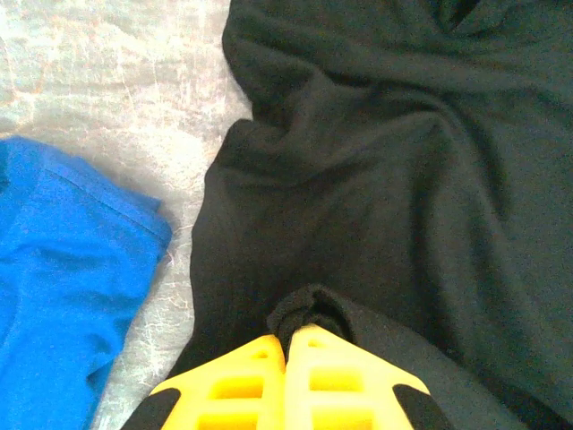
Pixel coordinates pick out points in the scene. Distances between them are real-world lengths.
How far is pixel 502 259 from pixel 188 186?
0.196m

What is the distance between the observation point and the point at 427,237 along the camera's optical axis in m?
0.212

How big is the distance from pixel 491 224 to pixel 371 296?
3.37 inches

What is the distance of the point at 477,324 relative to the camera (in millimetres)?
217

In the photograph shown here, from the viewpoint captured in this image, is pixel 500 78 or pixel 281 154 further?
pixel 500 78

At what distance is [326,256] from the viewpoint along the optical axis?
209 millimetres

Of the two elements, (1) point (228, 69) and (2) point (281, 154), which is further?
(1) point (228, 69)

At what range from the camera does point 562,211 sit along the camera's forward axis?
0.725ft

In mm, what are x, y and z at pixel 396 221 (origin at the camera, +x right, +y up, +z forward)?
(70, -4, 215)

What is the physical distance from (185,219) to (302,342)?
0.150 metres

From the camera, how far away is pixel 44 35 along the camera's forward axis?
20.7 cm

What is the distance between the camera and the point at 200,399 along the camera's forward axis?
60 millimetres

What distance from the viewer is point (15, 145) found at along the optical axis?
0.174 metres

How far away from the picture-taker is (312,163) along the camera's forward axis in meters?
0.179

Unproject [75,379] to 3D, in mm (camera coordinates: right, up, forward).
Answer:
(-106, -84, 178)

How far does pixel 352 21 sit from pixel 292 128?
0.304ft

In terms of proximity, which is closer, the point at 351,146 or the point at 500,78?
the point at 351,146

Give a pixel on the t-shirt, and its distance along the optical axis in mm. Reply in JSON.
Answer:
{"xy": [386, 179], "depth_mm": 215}
